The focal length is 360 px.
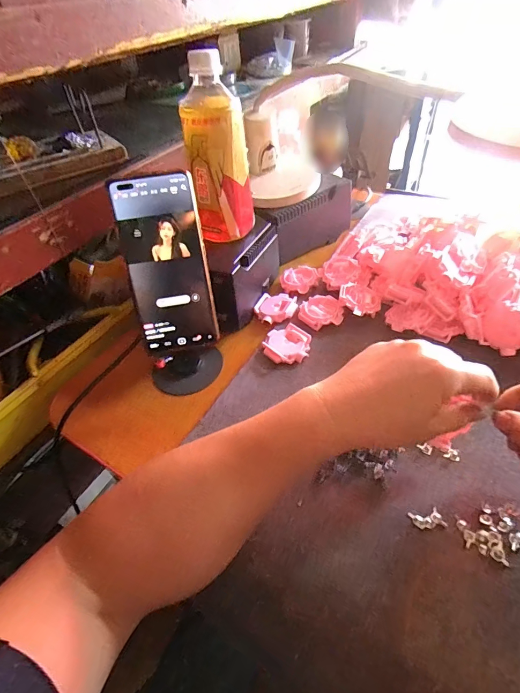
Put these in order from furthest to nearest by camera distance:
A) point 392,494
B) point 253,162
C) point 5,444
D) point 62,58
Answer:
1. point 253,162
2. point 5,444
3. point 62,58
4. point 392,494

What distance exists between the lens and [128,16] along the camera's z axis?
0.378 metres

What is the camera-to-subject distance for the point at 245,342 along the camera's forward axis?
443 mm

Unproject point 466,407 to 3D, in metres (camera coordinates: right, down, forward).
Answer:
(0.156, 0.047, 0.274)

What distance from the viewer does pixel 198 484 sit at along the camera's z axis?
24.8 cm

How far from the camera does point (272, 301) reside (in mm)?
483

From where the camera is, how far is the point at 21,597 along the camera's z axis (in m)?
0.221

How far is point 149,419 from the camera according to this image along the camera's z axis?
37.8cm

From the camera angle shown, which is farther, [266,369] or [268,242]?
[268,242]

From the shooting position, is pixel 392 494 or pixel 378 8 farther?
pixel 378 8

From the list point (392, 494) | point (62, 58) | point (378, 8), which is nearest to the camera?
point (392, 494)

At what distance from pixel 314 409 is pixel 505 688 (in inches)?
7.70

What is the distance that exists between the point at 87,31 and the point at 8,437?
16.87 inches

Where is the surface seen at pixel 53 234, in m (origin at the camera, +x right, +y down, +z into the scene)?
(-0.206, -0.112, 0.361)

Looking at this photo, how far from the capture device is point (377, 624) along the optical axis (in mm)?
240

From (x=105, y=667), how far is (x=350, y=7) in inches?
43.53

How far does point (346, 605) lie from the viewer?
24.8 cm

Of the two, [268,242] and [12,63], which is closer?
[12,63]

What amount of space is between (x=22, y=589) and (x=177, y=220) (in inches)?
11.77

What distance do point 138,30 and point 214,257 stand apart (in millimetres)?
250

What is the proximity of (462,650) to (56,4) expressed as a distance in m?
0.592

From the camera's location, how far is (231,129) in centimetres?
37.9

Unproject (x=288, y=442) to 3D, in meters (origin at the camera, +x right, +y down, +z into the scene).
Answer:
(0.019, 0.067, 0.250)
